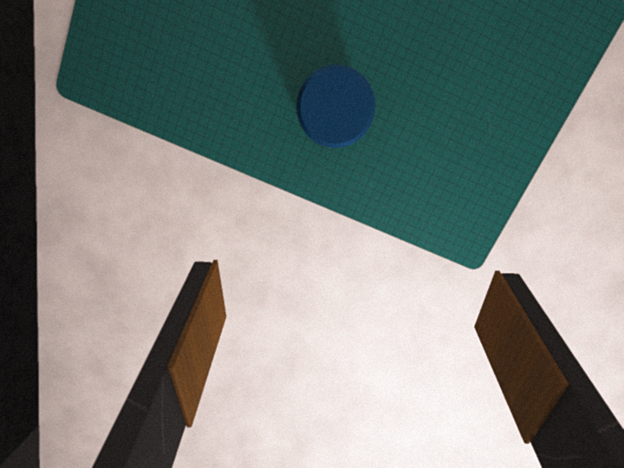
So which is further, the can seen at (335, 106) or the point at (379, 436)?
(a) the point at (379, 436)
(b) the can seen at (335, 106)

a

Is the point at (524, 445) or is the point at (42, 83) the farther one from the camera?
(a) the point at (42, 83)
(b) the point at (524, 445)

b

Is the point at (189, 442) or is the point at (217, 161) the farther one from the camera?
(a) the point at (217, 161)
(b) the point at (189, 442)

b

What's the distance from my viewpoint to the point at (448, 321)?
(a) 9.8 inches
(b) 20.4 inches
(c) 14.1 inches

b

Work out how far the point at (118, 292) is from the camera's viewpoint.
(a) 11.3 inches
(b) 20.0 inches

b

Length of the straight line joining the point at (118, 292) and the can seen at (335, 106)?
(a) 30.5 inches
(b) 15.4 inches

b

